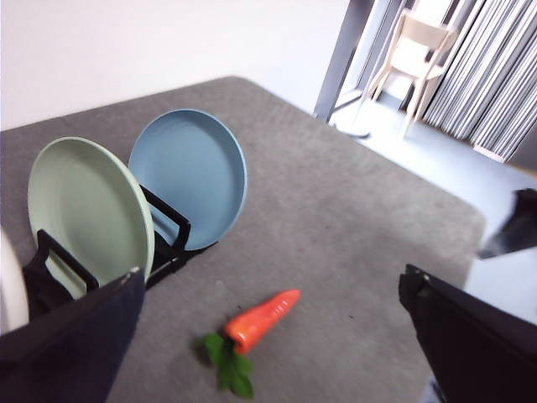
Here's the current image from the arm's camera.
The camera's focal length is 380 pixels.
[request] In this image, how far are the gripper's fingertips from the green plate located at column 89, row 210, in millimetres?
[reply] Around 410 mm.
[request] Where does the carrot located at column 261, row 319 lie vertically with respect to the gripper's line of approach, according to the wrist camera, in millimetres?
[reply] 239 mm down.
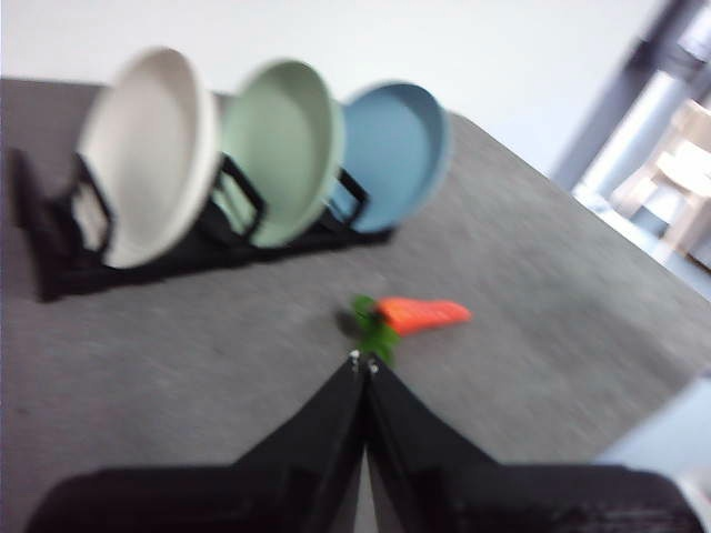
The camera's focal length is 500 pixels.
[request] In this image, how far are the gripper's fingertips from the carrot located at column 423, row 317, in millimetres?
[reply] Around 413 mm.
